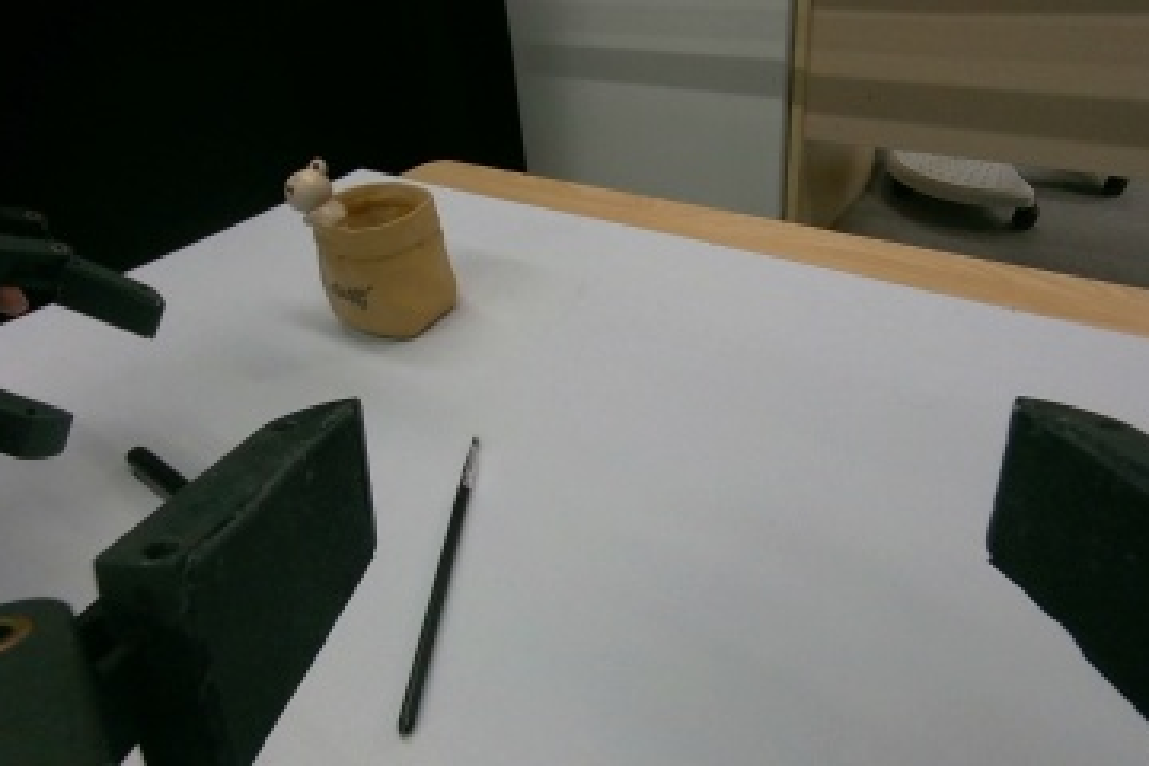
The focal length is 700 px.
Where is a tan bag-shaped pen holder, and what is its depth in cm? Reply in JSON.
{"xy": [387, 272], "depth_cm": 40.9}
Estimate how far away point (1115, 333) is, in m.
0.377
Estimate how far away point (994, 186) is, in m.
1.702
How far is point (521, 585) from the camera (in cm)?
27.9
